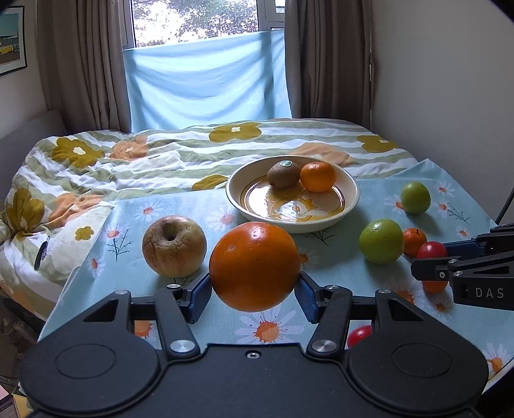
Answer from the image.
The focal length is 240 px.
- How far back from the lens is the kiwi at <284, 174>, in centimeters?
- Roughly 37.3 cm from the viewpoint.
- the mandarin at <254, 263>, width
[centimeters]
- I'd put it at 5.3 cm.
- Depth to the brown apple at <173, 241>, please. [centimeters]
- The depth is 24.0 cm.
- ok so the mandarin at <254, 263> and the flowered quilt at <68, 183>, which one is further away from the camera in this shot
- The flowered quilt is deeper.
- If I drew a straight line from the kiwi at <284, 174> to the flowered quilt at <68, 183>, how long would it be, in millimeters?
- roughly 1005 mm
